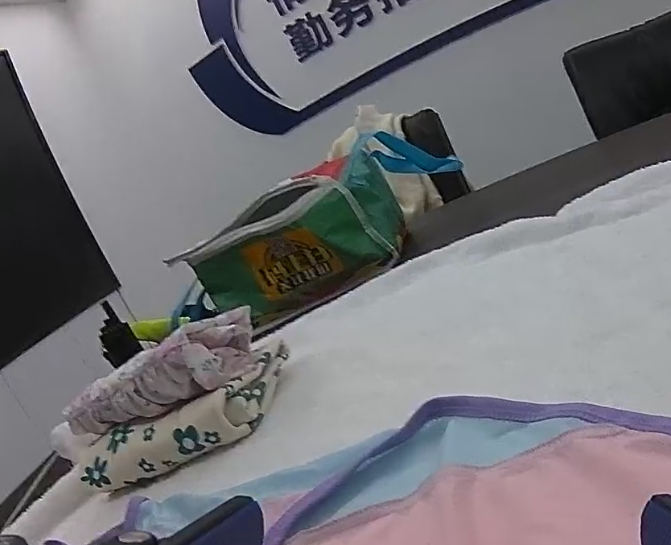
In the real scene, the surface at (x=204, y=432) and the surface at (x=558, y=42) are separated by 7.8 feet, point to point.
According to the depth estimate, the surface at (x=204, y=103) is 9.7 feet from the camera.
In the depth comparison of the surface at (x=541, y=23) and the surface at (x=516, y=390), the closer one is the surface at (x=516, y=390).
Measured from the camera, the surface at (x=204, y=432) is 1.4 feet away.
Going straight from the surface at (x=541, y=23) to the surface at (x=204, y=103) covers 5.4 feet.
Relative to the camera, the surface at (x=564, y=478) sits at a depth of 0.7 feet.
